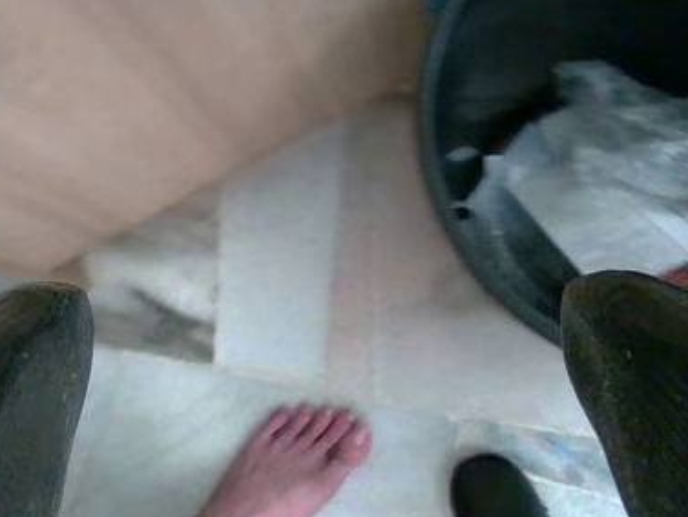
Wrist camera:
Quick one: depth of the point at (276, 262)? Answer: Estimated at 68.4 centimeters.
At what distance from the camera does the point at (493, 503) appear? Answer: Its depth is about 60.3 centimeters.
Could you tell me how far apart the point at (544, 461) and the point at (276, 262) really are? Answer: About 28.5 centimeters.
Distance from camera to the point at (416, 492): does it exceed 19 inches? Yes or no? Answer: Yes
